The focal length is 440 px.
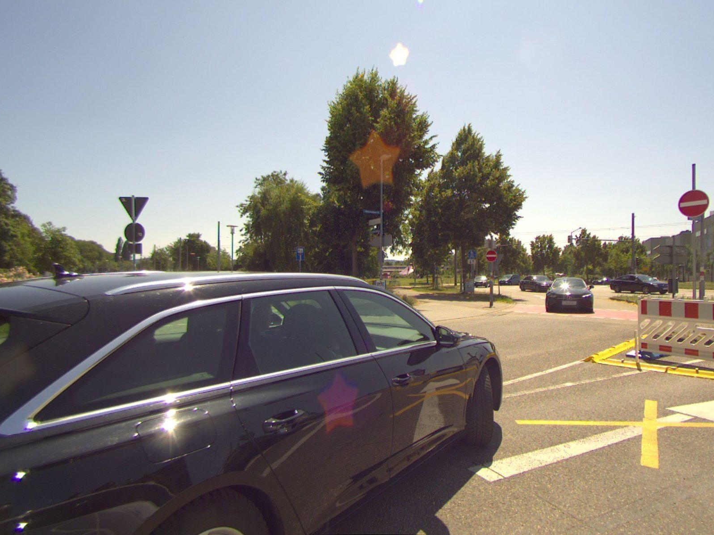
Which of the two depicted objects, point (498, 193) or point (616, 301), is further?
point (498, 193)

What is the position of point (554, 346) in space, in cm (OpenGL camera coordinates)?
(402, -154, -878)

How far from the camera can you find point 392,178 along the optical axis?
23.1 m

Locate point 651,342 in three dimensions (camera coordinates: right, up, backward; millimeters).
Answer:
(5485, -1342, -7956)

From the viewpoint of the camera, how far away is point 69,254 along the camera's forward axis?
41.4m

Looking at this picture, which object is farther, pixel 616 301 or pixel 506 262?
pixel 506 262

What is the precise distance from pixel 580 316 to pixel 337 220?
13.0m

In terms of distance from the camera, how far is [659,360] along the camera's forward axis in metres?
7.05

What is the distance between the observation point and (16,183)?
69538 mm

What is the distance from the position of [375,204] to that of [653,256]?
15512 millimetres

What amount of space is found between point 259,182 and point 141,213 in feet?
132

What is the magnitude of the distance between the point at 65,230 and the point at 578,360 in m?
45.7

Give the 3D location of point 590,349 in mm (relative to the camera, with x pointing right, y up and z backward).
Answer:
(4501, -1512, -8276)

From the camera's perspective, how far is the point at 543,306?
63.1ft

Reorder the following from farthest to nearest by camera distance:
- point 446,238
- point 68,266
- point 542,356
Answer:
point 68,266, point 446,238, point 542,356

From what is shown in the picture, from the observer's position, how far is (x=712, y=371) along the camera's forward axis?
657 centimetres

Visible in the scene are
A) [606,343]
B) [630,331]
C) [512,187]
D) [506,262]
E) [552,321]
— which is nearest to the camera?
[606,343]

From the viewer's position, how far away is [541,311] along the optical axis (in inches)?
664

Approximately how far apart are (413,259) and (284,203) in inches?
1040

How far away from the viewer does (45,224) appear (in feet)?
134

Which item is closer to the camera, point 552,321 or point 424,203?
point 552,321

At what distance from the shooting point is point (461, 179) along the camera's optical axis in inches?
1203

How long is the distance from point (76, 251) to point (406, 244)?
34.6m
